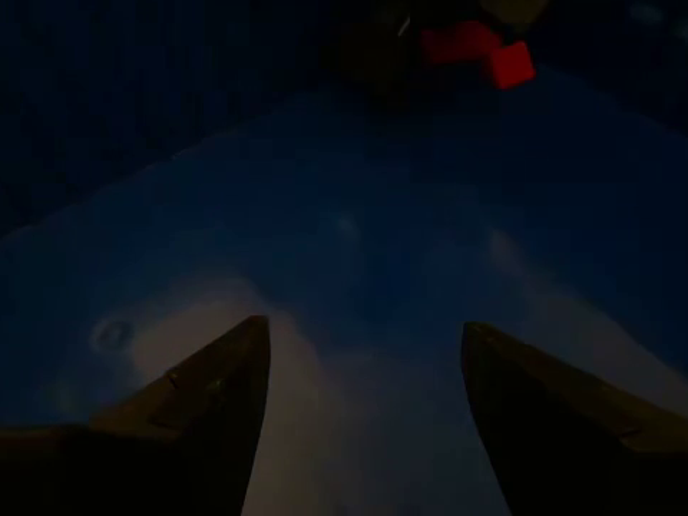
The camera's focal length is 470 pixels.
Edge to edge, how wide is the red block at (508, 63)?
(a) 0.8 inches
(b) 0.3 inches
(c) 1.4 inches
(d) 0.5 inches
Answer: (c)
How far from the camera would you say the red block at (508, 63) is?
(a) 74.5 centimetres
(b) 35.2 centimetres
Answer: (b)
